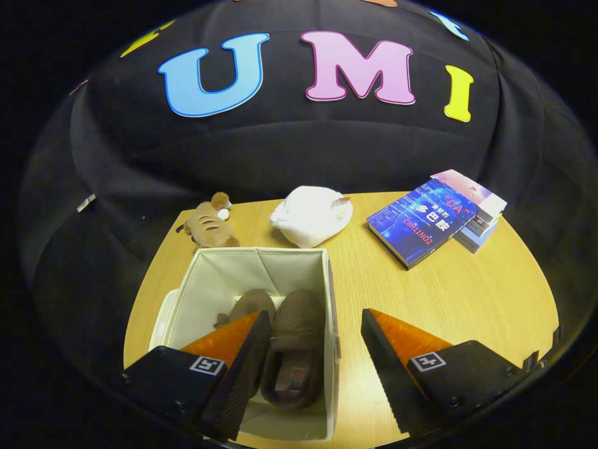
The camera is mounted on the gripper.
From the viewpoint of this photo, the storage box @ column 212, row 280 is 29.6 cm away.
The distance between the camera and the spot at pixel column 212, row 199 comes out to 58.6 cm.
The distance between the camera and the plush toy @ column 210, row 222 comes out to 51.8 cm.
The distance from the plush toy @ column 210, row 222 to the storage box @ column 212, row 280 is 26.6 cm.
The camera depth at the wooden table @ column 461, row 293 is 30.9 cm.
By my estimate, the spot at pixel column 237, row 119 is 49.5 cm from the camera.
